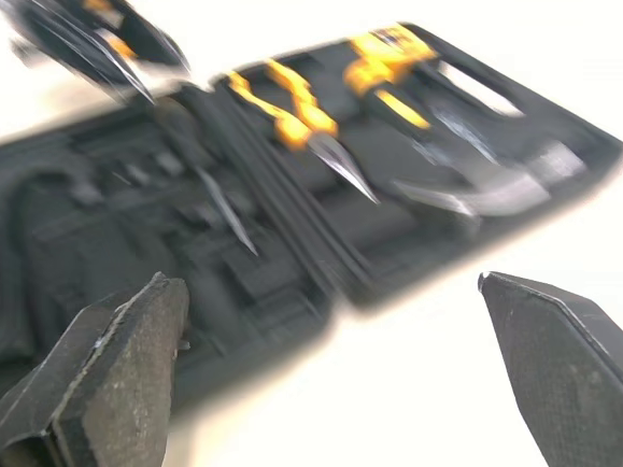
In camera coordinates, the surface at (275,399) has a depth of 17.8 centimeters.
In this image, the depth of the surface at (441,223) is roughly 22.5 centimeters.
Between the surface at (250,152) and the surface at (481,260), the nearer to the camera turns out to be the surface at (481,260).
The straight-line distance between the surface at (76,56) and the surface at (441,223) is 23.9 centimeters.
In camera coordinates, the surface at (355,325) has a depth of 19.9 centimeters.
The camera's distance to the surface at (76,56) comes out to 25.9 centimeters.
